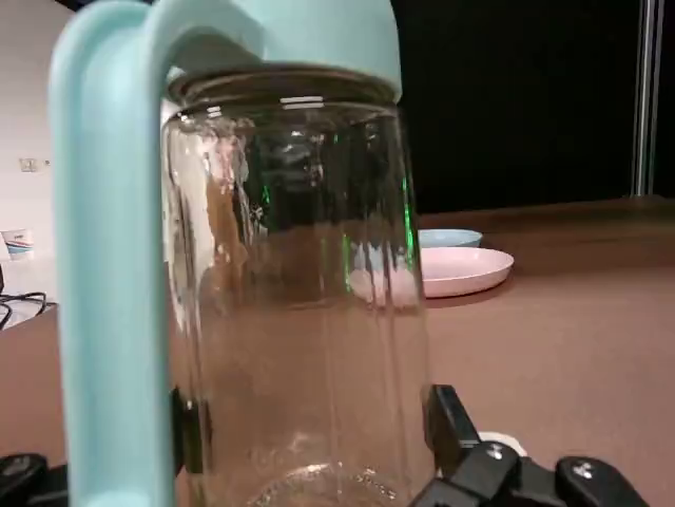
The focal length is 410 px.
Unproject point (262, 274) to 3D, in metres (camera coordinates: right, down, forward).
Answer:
(-0.021, 0.004, 0.112)

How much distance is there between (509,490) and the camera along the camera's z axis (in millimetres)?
86

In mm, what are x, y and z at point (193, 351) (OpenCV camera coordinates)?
(-41, 25, 113)

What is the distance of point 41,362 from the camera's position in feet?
1.159

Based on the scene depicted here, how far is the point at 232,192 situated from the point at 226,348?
1.68 inches

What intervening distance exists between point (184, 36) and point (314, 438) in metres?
0.103

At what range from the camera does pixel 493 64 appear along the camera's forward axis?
3.641ft

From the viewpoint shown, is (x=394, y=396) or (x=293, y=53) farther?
(x=394, y=396)

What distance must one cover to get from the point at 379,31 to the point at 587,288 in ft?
1.251

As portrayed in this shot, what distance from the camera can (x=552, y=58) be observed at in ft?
3.577

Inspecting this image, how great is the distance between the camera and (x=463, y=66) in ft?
3.670

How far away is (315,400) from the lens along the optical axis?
0.376ft

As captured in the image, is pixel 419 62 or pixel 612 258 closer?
pixel 612 258

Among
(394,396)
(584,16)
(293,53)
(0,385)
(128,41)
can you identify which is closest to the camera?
(128,41)

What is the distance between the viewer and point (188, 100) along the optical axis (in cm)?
10.3

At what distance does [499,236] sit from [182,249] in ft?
2.331

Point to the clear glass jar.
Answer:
(301,306)

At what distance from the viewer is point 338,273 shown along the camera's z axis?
115mm
